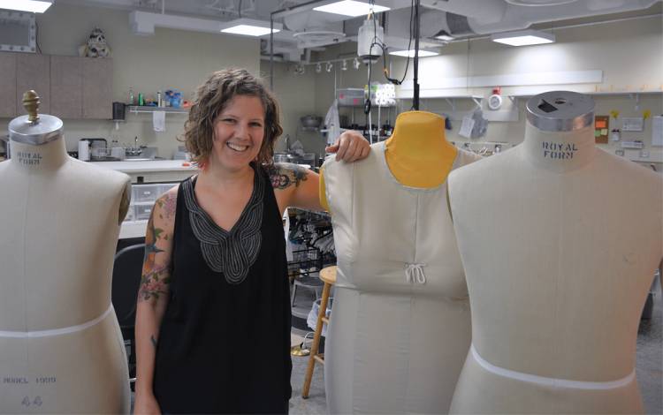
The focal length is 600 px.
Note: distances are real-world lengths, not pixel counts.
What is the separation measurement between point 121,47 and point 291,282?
4.99 meters

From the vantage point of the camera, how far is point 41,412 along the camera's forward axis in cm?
152

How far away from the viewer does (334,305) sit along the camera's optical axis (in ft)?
5.66

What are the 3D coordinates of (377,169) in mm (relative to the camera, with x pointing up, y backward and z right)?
(108, -1697, 128)

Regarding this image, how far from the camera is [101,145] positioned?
8016mm

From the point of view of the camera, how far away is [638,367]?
405 centimetres

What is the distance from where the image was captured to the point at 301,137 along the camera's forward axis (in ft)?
37.3

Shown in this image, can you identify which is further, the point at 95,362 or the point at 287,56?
the point at 287,56

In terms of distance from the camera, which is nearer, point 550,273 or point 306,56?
point 550,273

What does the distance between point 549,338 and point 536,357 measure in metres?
0.05

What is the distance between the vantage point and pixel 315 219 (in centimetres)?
450

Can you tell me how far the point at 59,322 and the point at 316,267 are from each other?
2984 millimetres

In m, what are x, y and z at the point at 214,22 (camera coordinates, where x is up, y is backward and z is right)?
(2.27, -7.39, -1.43)

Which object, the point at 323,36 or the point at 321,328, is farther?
the point at 323,36

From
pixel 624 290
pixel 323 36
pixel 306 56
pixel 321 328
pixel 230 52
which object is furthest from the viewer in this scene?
pixel 306 56

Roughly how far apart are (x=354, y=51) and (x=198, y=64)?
2866 mm

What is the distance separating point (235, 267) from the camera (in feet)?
5.06

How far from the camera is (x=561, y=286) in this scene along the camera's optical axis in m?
1.29

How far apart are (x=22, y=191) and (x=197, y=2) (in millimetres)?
7964

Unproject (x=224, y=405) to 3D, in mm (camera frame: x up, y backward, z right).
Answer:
(-513, -1562, -275)

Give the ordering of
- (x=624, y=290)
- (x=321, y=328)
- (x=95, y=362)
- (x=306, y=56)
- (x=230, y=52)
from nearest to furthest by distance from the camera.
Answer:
(x=624, y=290), (x=95, y=362), (x=321, y=328), (x=230, y=52), (x=306, y=56)

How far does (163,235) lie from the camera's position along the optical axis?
5.25ft

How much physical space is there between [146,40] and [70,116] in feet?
5.26
